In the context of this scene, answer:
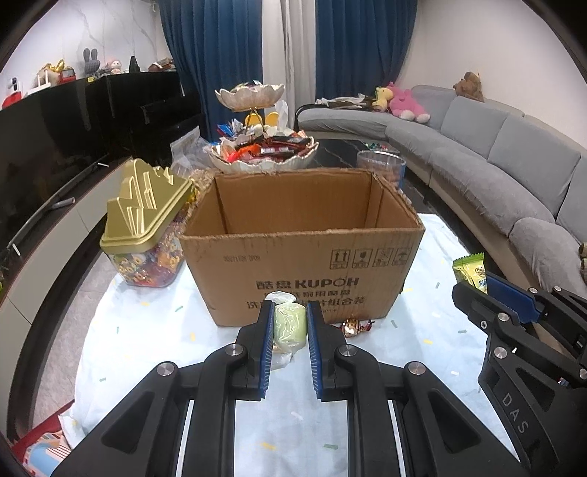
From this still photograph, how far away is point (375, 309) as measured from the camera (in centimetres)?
26.1

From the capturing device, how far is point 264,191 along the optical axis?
1.032 ft

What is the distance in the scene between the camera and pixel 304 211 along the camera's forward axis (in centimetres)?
33.7

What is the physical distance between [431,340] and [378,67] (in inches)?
113.73

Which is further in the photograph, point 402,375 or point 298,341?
point 298,341

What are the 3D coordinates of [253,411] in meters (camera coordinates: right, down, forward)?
(-0.043, 0.186, 0.192)

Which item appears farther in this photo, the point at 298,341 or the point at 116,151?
the point at 116,151

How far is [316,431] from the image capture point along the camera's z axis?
172mm

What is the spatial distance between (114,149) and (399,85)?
3087mm

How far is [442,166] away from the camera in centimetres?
99.5

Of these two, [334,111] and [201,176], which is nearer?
[201,176]

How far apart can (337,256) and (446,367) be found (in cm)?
21.8

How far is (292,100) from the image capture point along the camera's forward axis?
2.197m

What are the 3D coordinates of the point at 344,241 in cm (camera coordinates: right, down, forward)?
(4.3, 0.2, 19.0)

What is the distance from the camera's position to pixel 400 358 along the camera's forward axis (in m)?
0.232

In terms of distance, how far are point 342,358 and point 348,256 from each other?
136 millimetres

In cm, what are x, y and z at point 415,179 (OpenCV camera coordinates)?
(91.2, -44.8, 148.6)

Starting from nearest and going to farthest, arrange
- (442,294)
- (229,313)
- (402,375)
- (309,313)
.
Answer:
(402,375)
(309,313)
(229,313)
(442,294)

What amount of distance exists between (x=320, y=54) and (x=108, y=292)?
2.785 meters

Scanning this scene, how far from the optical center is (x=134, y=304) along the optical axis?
29.6 cm

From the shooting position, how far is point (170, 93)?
1.925 meters

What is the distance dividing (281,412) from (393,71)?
309.8 centimetres

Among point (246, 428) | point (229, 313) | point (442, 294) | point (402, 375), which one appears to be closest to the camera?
point (402, 375)
